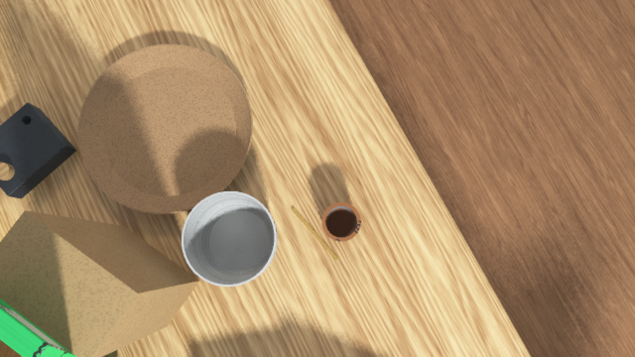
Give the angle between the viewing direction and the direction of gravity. 9°
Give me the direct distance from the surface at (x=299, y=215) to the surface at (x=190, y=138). 5.8 in
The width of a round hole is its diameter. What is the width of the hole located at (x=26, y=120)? 0.4 in
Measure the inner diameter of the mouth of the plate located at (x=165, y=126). 7.2 in
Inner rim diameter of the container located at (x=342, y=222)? 1.2 in
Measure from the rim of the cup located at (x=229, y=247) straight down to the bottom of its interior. 2.5 in
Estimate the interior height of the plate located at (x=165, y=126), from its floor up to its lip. 0.6 in
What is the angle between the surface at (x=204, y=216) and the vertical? 11°
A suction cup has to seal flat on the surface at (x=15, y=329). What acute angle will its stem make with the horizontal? 71°
